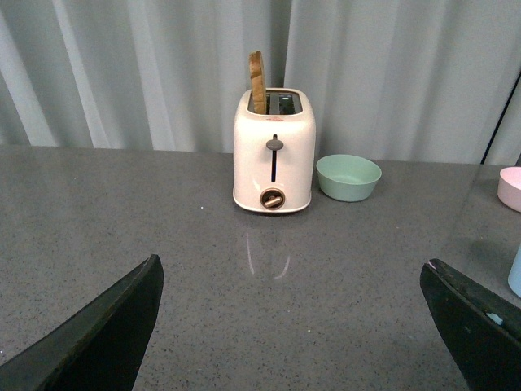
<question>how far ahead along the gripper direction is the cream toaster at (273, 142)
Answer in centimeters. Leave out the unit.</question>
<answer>35.5</answer>
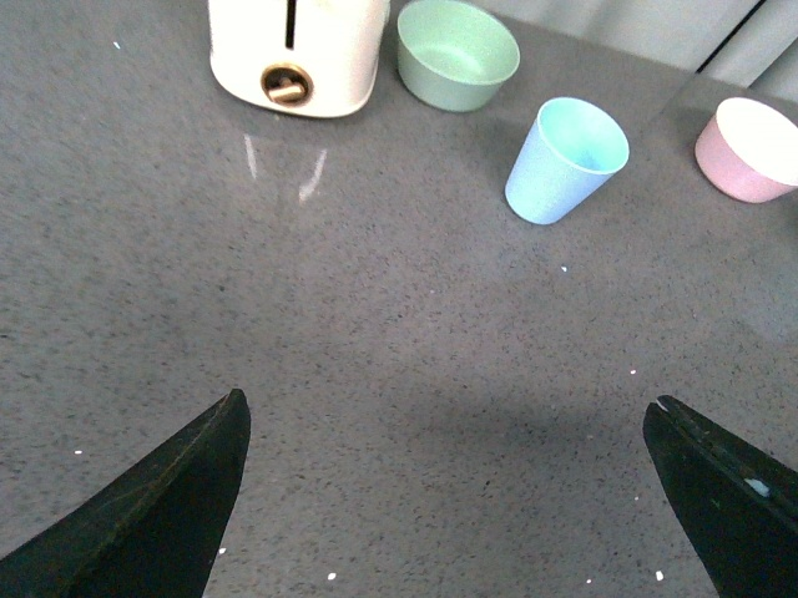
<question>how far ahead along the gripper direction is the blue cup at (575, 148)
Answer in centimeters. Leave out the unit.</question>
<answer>35.1</answer>
